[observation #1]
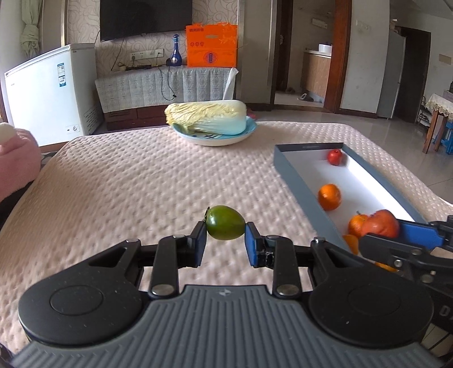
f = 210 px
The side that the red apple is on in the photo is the right.
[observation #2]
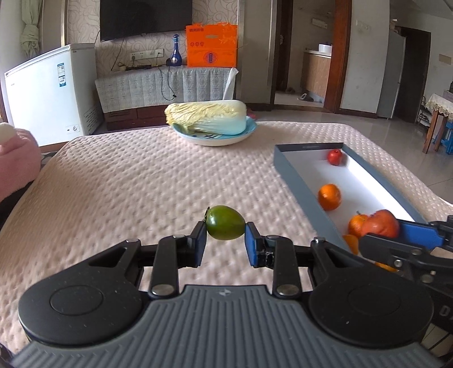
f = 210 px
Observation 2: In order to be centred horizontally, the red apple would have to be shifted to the left.
